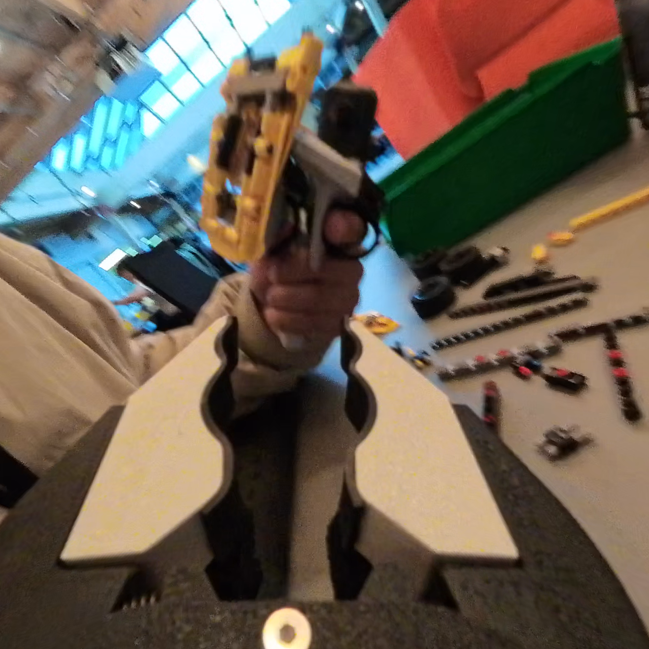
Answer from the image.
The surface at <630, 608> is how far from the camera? 56 mm
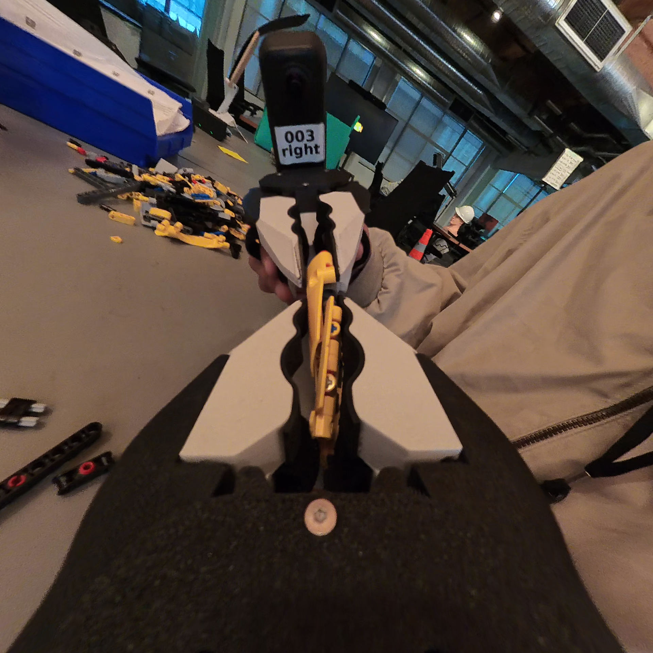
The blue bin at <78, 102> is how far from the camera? 393 mm
